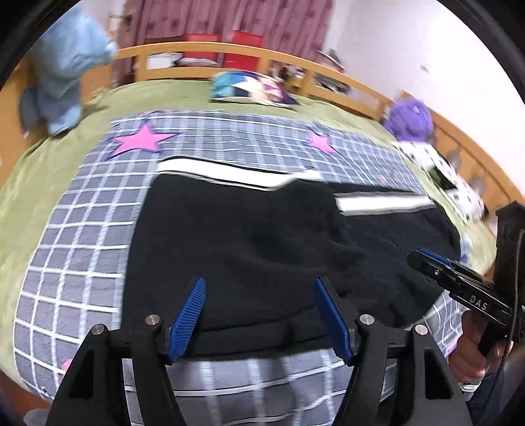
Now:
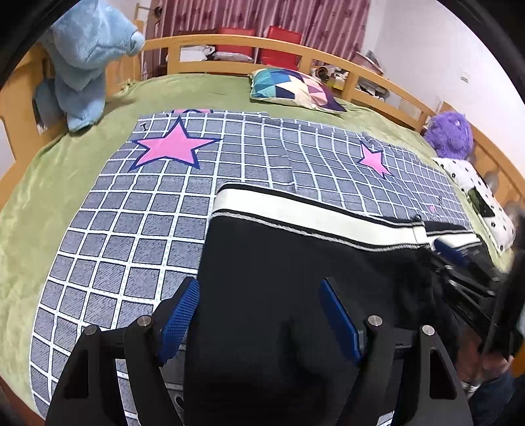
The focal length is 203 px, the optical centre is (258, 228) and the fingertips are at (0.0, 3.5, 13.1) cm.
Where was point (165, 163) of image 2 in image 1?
[135, 152]
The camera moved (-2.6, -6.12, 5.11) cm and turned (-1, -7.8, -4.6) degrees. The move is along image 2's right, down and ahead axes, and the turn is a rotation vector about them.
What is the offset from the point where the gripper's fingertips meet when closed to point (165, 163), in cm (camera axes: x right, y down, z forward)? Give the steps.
Same point in image 1: (135, 152)
Lens distortion: too large to triangulate
Estimated depth ≈ 29.3 cm
Right of the camera ≈ -15.2 cm
Down from the camera ≈ -10.6 cm
From the fingertips = (right, down, depth) - fingertips = (-15.2, -10.6, 29.3) - (0.0, 3.5, 13.1) = (-15.2, -14.1, 16.2) cm
Would the fingertips close on that exact spot? no
